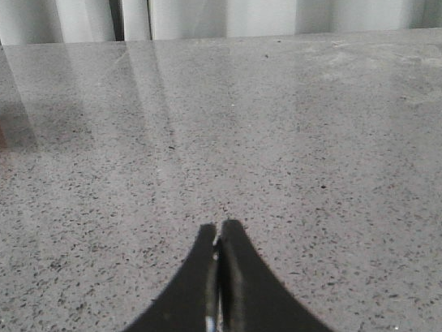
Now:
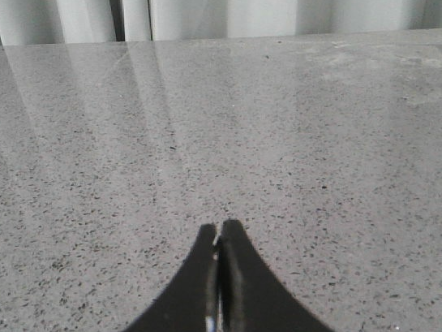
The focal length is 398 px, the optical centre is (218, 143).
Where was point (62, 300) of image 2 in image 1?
[59, 301]
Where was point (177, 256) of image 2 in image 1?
[175, 256]
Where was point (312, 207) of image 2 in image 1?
[311, 207]
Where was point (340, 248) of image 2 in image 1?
[339, 248]
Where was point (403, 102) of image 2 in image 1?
[403, 102]
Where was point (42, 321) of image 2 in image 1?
[40, 322]
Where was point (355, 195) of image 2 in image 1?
[354, 194]
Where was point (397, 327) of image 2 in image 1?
[396, 327]
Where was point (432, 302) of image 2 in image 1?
[431, 302]
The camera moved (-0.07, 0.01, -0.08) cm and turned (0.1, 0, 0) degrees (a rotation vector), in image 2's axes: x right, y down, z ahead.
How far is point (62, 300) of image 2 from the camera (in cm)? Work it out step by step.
Same point in image 1: (59, 301)
Lens distortion: small
Without the rotation = (59, 301) rotated by (-0.1, 0, 0) degrees = (59, 302)
Shift in x = 59 - 62 = -3 px, too small to triangulate
Depth by eye ≈ 19.6 cm
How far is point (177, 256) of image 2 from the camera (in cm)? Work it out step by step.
Same point in image 1: (175, 256)
Lens distortion: small
Without the rotation = (175, 256) rotated by (-0.1, 0, 0) degrees = (175, 257)
Shift in x = 175 - 177 = -2 px, too small to triangulate
Depth by eye ≈ 21.7 cm
